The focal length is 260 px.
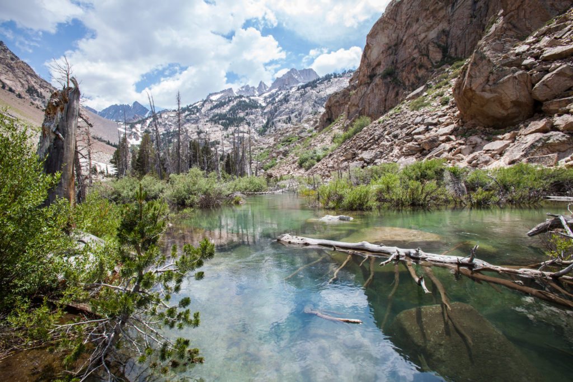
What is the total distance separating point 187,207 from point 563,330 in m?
19.9

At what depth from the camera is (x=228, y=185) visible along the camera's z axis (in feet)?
77.0

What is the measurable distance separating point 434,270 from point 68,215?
724cm

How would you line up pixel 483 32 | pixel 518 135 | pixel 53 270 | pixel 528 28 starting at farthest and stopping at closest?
pixel 483 32 > pixel 528 28 > pixel 518 135 > pixel 53 270

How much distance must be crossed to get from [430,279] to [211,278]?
5034 mm

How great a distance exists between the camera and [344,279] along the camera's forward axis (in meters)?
6.03

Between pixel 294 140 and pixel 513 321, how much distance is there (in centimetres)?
7664

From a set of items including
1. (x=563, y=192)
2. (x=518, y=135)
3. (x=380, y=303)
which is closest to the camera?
(x=380, y=303)

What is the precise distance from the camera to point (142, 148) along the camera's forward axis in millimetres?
48031

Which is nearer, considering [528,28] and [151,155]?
[528,28]

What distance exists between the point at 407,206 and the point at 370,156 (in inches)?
600

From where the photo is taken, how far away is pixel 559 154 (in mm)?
16328

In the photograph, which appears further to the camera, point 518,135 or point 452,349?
point 518,135

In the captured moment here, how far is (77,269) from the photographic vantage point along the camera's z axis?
3.24 m

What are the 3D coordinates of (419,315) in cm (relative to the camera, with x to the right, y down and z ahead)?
(221, 206, 436)

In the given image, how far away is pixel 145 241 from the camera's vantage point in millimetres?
3043

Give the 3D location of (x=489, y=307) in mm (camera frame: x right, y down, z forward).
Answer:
(3487, 2001, 4531)

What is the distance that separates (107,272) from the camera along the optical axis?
11.5 ft

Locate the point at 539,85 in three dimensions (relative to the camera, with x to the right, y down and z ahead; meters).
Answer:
(18.57, -7.75, 19.33)

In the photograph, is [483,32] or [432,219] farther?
[483,32]

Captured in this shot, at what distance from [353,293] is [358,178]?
19358 millimetres

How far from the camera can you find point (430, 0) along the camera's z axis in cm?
3906

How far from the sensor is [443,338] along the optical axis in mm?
3787
